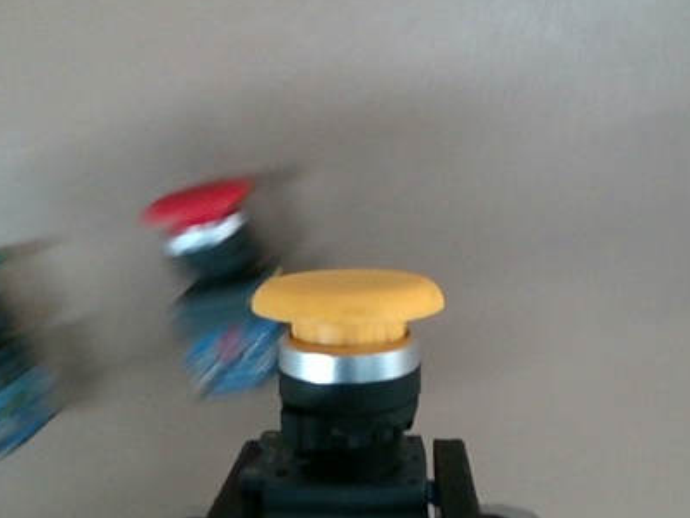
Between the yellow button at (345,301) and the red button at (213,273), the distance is 5.5 in.
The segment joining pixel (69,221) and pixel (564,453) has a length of 9.4 in.
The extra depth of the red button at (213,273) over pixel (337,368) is 5.2 in.
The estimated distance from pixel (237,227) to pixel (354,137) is 2.3 in.
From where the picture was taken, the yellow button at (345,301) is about 5.3 in away.
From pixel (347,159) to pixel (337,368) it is 5.9 in.
